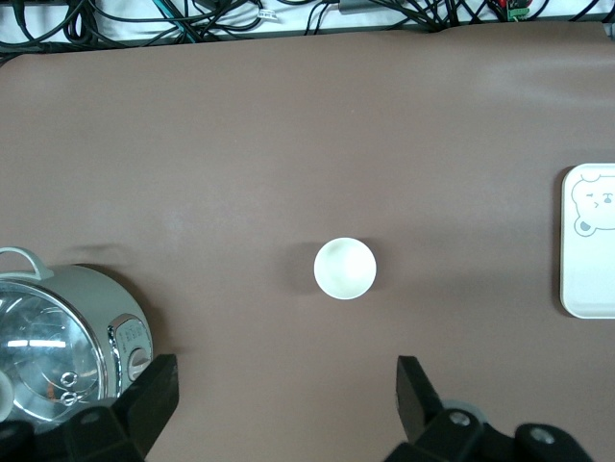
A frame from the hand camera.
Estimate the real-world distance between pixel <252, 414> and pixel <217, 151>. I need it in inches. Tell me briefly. A straight line from pixel <252, 414> to pixel <217, 151> would be 15.6 inches long.
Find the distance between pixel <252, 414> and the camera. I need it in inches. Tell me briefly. The range from the camera to pixel <252, 414> is 22.0 inches.
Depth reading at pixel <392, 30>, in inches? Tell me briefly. The distance from the camera to pixel <392, 30> is 21.6 inches.
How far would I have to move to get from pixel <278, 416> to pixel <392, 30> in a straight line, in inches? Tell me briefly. As the crow flies, pixel <278, 416> to pixel <392, 30> is 23.6 inches.
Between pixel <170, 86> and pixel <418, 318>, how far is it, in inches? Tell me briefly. The 3D distance between pixel <418, 318> and pixel <170, 86> comes to 19.8 inches.
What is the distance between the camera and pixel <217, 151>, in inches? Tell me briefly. The z-distance from the camera to pixel <217, 151> is 21.7 inches.
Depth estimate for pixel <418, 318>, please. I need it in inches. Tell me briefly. Relative to the camera, pixel <418, 318> sits at a depth of 21.6 inches.
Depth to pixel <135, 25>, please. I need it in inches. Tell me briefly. Along the camera's viewing axis, pixel <135, 25> is 22.0 inches out.
